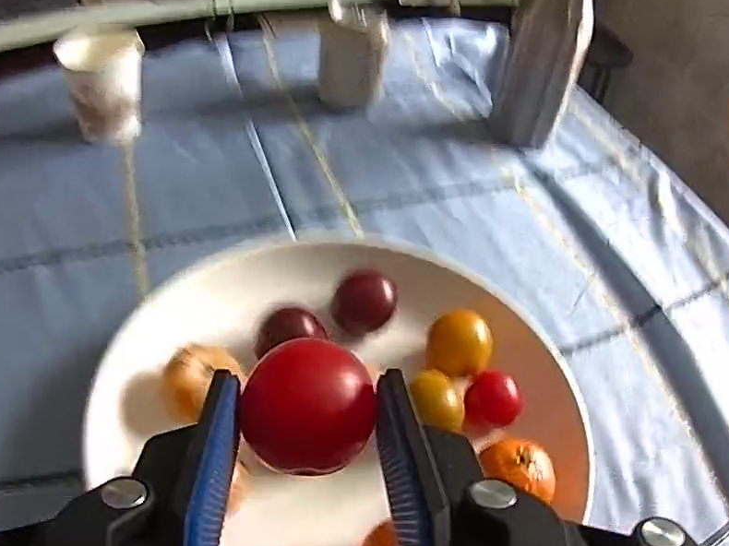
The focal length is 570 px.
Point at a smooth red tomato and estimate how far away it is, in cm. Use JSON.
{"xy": [306, 418], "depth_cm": 10.8}
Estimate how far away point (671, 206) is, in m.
0.45
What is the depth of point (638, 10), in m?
1.41
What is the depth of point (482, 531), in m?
0.07
